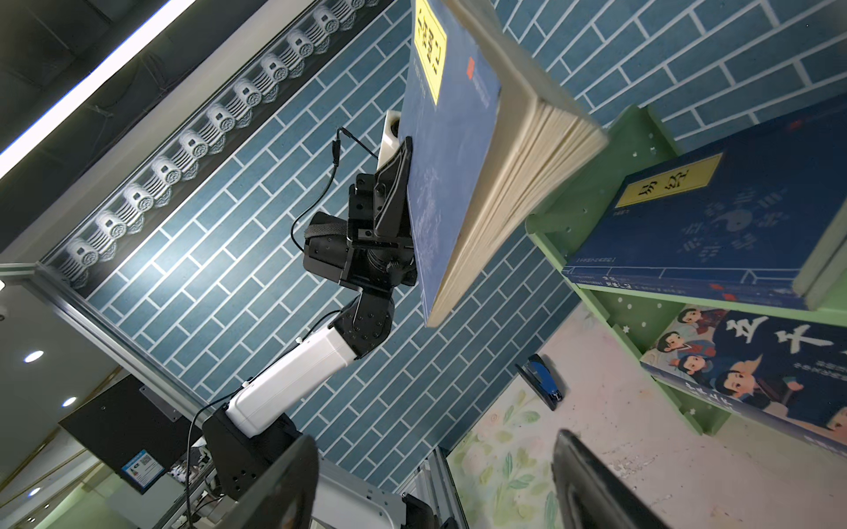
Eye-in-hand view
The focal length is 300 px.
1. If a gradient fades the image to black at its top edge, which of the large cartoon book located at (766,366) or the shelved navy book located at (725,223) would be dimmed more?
The shelved navy book.
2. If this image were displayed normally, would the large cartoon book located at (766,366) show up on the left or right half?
Right.
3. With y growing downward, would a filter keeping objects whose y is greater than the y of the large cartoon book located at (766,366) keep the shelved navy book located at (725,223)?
No.
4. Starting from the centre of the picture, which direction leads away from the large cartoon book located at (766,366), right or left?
Left.
